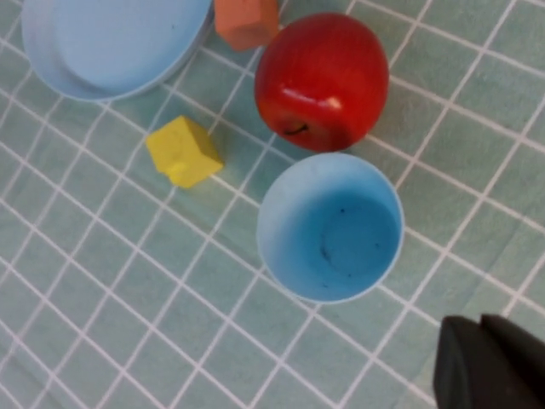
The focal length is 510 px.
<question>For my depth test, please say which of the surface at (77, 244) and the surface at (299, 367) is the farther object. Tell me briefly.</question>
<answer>Farther: the surface at (77, 244)</answer>
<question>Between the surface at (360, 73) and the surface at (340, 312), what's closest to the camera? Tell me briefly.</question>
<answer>The surface at (360, 73), it seems.</answer>
